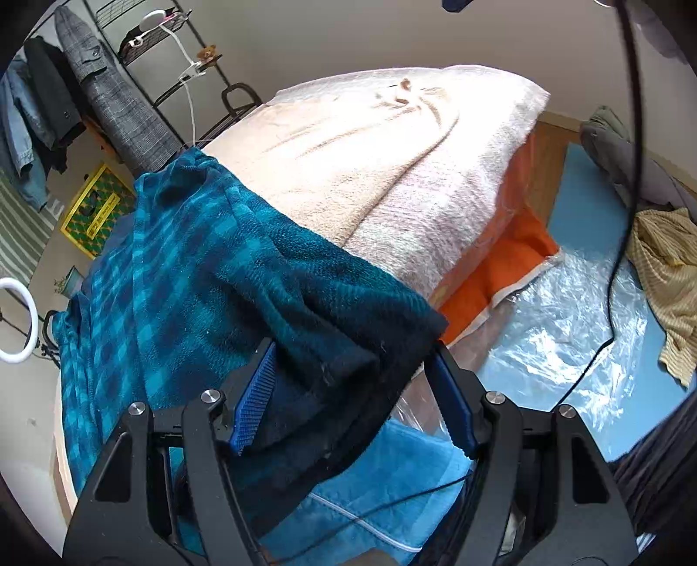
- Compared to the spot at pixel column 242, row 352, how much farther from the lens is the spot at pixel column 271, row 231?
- 2.6 cm
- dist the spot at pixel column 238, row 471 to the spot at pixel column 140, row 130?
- 103.1 cm
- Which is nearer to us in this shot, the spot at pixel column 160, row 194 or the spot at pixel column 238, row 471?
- the spot at pixel column 238, row 471
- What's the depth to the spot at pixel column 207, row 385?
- 11.7 cm
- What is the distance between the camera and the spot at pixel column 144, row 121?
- 61.9 cm
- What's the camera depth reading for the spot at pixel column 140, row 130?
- 60.4 cm
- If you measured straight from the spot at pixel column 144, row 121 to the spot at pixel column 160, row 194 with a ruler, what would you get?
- 69.7 cm
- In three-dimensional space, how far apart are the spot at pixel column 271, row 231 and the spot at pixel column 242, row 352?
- 7.0 cm
